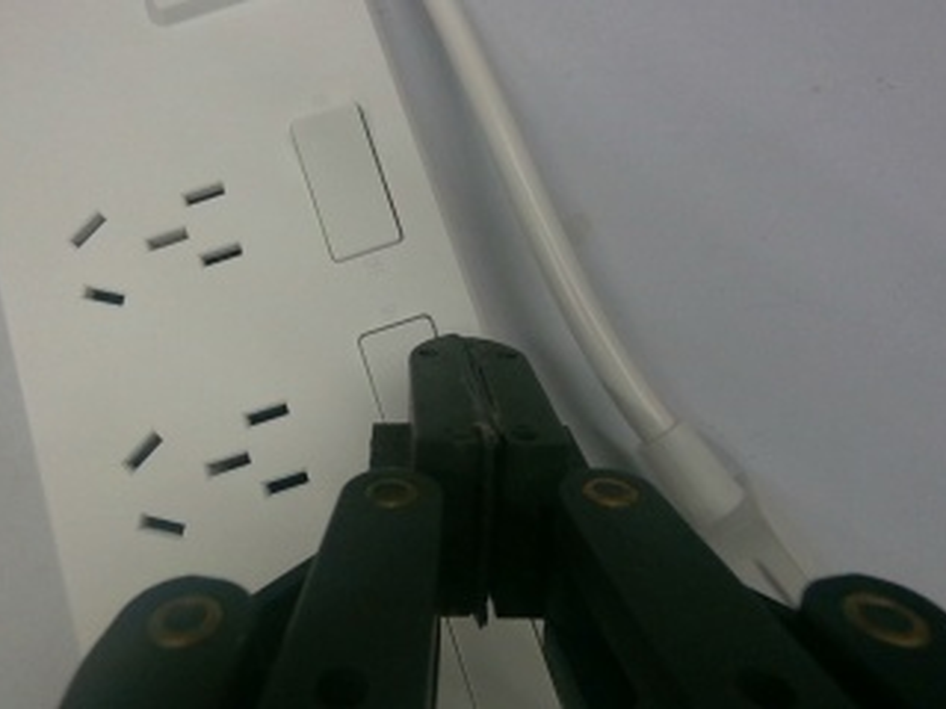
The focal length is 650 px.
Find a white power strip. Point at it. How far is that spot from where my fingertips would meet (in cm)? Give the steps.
Where the fingertips would meet: at (454, 391), depth ≈ 11.2 cm
White power strip: at (229, 273), depth ≈ 11.8 cm
Ahead = object depth − fingertip depth = 11.8 − 11.2 = 0.6 cm
Right of the fingertips ≈ -4.1 cm
Down from the fingertips ≈ -2.1 cm
Straight-line distance = √(ahead² + right² + down²) = √(0.6² + (-4.1)² + (-2.1)²) = 4.6 cm
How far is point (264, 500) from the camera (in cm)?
11.2
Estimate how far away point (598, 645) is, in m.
0.06
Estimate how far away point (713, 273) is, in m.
0.14
